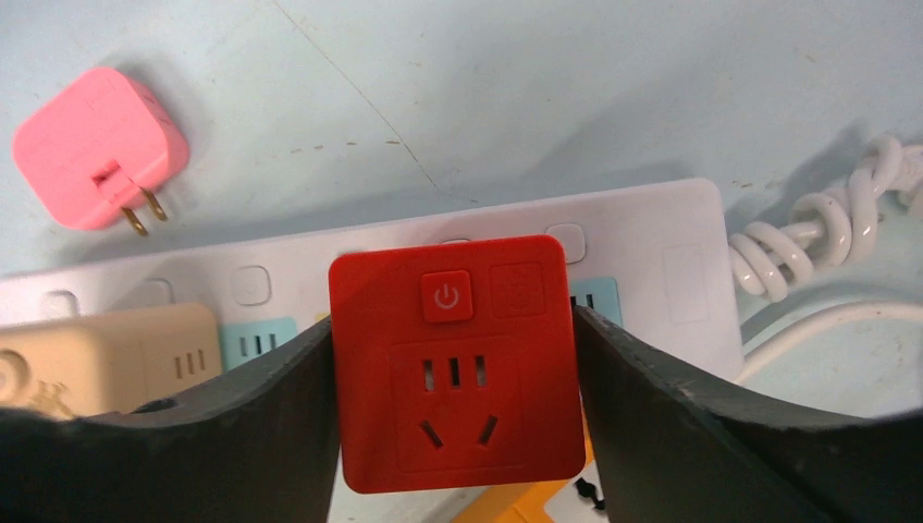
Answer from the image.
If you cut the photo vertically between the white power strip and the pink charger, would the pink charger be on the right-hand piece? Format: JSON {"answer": "no"}
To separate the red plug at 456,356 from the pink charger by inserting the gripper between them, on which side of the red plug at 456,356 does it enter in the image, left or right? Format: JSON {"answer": "left"}
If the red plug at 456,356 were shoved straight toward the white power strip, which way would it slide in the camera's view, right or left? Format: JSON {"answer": "right"}
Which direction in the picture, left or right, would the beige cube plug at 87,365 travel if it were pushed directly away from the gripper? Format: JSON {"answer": "left"}
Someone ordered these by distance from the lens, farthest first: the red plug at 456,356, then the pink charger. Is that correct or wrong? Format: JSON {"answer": "wrong"}
